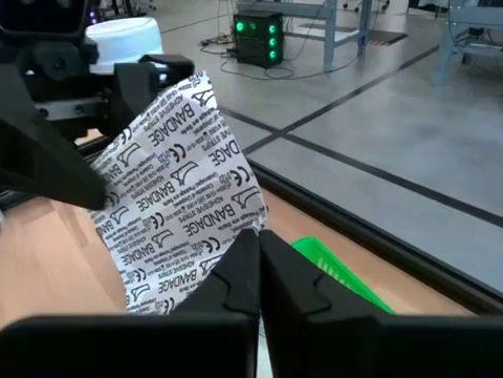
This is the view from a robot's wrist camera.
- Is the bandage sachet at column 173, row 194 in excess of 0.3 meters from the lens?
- No
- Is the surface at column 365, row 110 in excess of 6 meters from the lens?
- No
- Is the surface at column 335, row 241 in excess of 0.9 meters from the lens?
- No
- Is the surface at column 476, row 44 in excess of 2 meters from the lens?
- Yes
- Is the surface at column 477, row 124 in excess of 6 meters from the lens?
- No
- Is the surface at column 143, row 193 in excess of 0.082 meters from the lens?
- Yes
